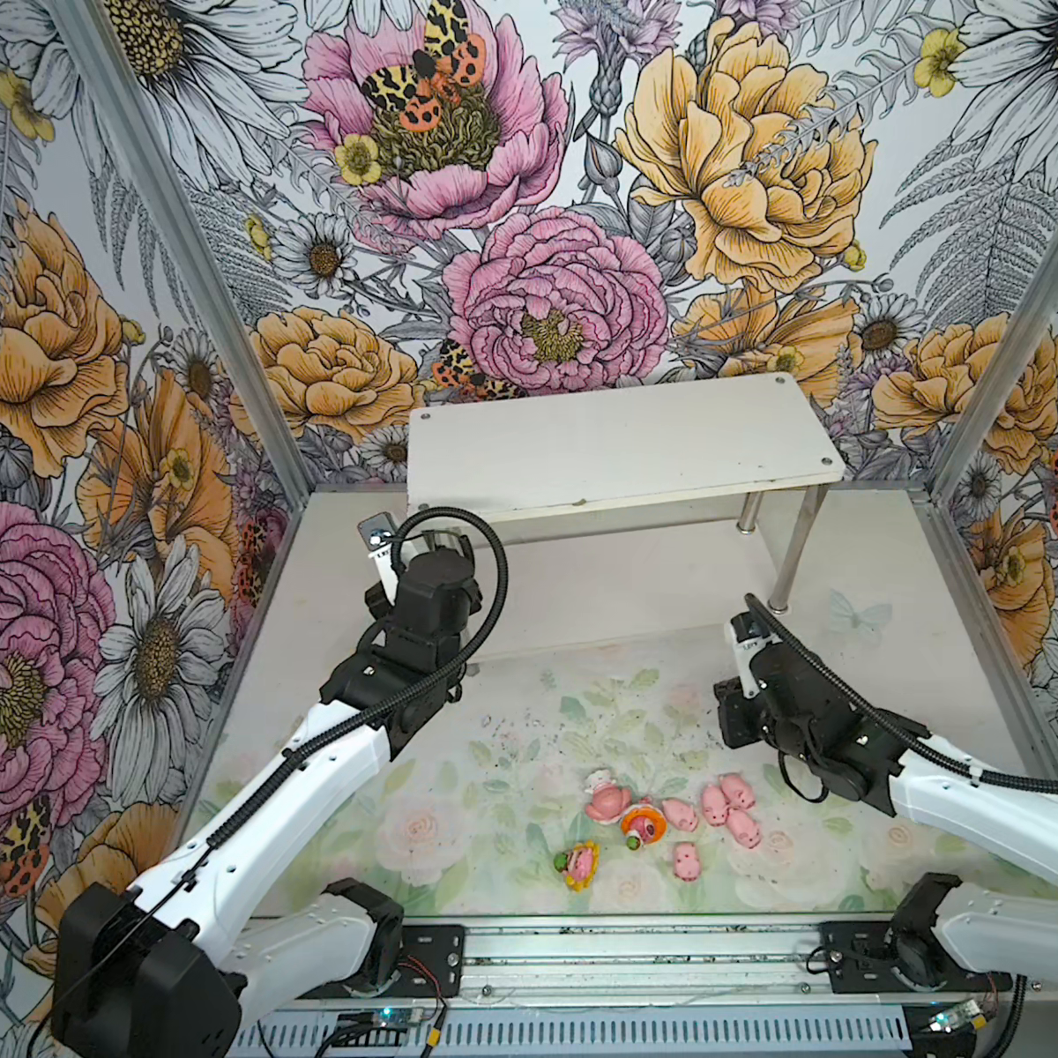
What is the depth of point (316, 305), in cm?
98.4
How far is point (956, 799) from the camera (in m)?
0.531
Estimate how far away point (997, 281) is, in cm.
98.1
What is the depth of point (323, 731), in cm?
50.2
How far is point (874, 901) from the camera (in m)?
0.807
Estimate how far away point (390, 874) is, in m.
0.810
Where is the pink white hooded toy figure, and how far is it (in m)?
(607, 802), 0.840 m
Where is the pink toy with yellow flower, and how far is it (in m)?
(577, 865), 0.773 m
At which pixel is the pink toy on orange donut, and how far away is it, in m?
(641, 825), 0.814 m
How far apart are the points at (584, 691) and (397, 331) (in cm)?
61.3
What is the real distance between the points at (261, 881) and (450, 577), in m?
0.257
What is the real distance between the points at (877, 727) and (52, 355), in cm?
89.4
